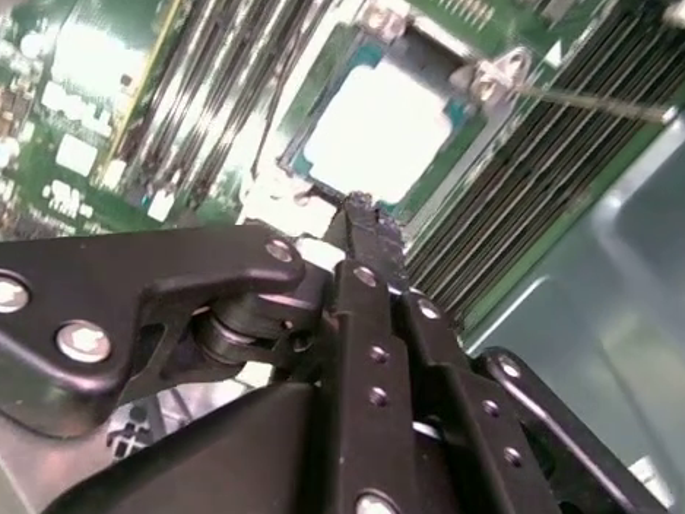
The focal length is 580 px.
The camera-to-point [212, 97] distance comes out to 21 cm.
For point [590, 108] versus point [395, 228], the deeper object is point [590, 108].
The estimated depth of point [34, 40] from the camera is 20 cm.
